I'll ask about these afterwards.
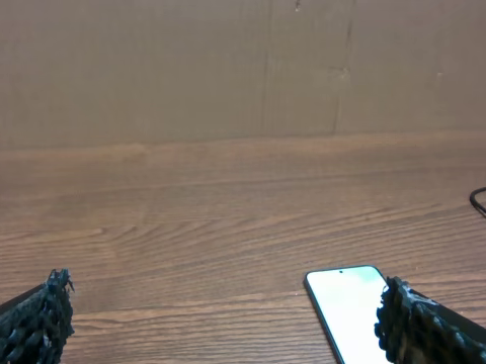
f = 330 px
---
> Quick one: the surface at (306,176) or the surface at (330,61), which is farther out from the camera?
the surface at (330,61)
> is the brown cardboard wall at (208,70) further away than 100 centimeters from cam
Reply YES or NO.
NO
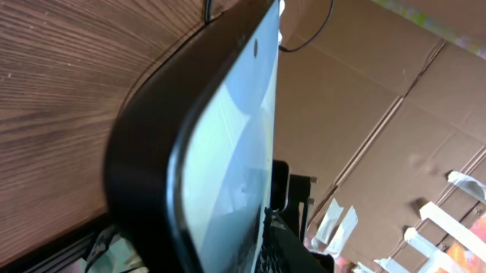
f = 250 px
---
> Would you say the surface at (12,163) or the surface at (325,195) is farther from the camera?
the surface at (325,195)
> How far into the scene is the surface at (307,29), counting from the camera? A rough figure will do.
89 centimeters
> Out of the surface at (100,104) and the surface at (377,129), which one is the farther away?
the surface at (377,129)
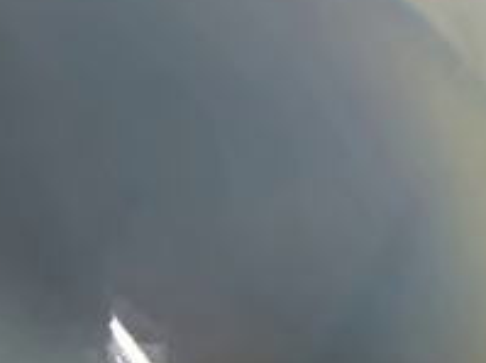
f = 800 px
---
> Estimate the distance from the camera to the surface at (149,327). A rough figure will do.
7 centimeters
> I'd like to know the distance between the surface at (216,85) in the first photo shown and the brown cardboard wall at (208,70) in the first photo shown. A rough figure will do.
3 centimeters
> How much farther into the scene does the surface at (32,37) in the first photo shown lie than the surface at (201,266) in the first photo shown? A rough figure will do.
16 centimeters
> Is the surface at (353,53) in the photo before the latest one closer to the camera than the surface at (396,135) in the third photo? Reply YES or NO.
NO
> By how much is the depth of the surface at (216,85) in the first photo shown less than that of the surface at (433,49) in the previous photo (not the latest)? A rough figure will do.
21 centimeters
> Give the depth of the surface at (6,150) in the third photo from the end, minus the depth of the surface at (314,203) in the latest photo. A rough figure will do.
50 centimeters
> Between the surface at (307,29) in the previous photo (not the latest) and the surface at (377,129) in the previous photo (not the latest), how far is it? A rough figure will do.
43 centimeters
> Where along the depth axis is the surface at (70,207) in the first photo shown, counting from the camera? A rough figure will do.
43 centimeters
